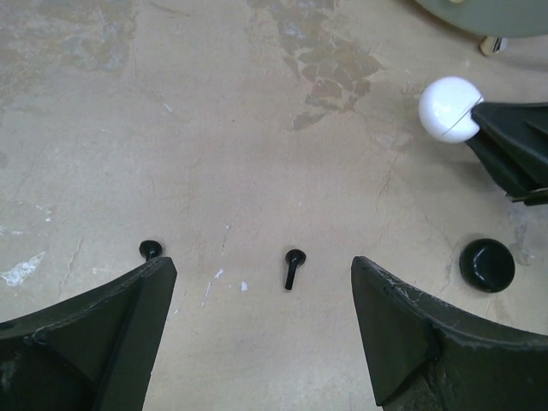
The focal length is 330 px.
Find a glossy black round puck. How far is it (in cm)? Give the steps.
Pixel: (485, 261)
Endpoints: (463, 250), (512, 279)
Size in the image = sqrt((512 - 463)^2 + (279 - 250)^2) = 57 px
Real size: about 4.8 cm
Distance = focal length * real size / size in the image = 330 * 4.8 / 57 = 27.8 cm
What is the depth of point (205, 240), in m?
0.260
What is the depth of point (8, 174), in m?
0.237
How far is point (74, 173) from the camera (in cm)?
24.7
